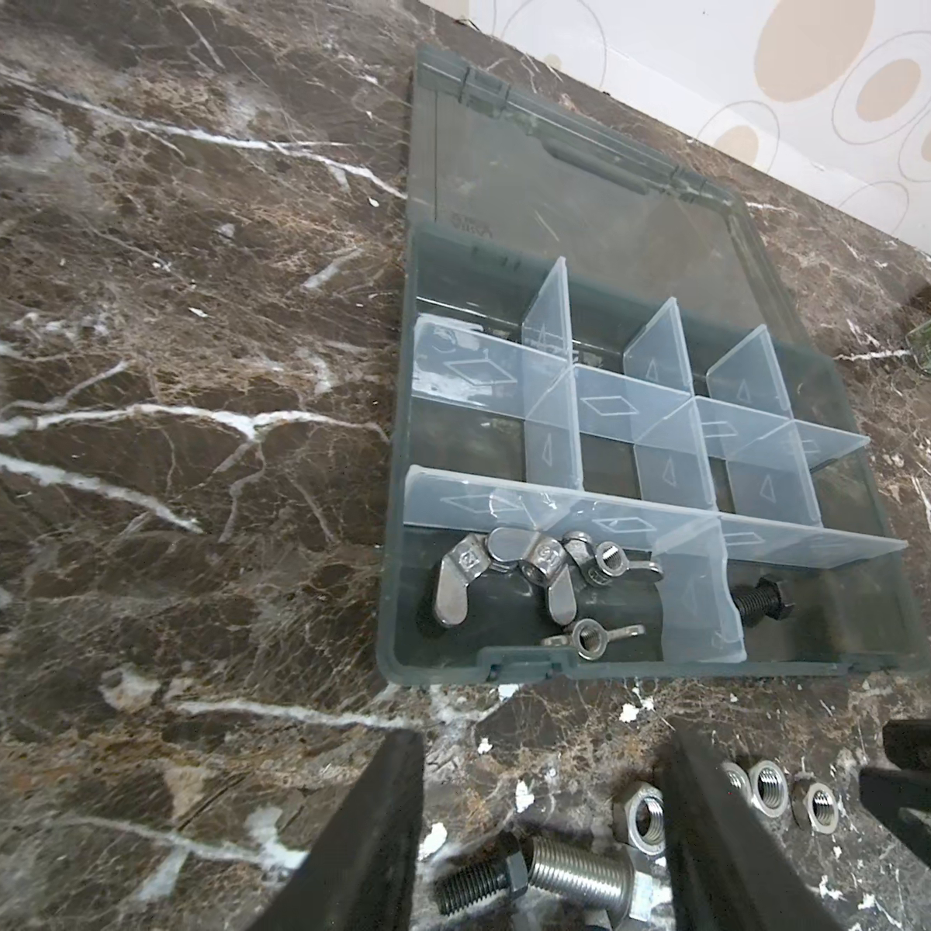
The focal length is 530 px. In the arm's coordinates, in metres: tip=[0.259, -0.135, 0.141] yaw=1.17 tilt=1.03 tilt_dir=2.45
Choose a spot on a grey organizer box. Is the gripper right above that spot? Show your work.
Grey organizer box: at (601, 412)
Going straight down, the gripper lands at: (387, 768)
Offset right in the picture ≈ 0.087 m
Offset up in the picture ≈ 0.159 m
Picture right, in the arm's axes = (cos(yaw), sin(yaw)) = (cos(1.17), sin(1.17)) = (0.390, 0.921)
Picture up, in the arm's axes = (-sin(yaw), cos(yaw)) = (-0.921, 0.390)
Move = offset right · picture right + offset up · picture up = 0.087 · (0.390, 0.921) + 0.159 · (-0.921, 0.390) = (-0.113, 0.142) m
New position = tip + move = (0.259, -0.135) + (-0.113, 0.142) = (0.146, 0.007) m
Length of the move = √((-0.113)² + 0.142²) = 0.181 m
Lined up (within 0.02 m)? 0.181 ≥ 0.02, so no
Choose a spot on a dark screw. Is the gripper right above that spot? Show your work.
Dark screw: at (766, 599)
Going straight down, the gripper lands at: (387, 768)
Offset right in the picture ≈ 0.197 m
Offset up in the picture ≈ 0.077 m
Picture right, in the arm's axes = (cos(yaw), sin(yaw)) = (cos(1.17), sin(1.17)) = (0.390, 0.921)
Picture up, in the arm's axes = (-sin(yaw), cos(yaw)) = (-0.921, 0.390)
Move = offset right · picture right + offset up · picture up = 0.197 · (0.390, 0.921) + 0.077 · (-0.921, 0.390) = (0.006, 0.211) m
New position = tip + move = (0.259, -0.135) + (0.006, 0.211) = (0.265, 0.076) m
Length of the move = √(0.006² + 0.211²) = 0.211 m
Lined up (within 0.02 m)? 0.211 ≥ 0.02, so no
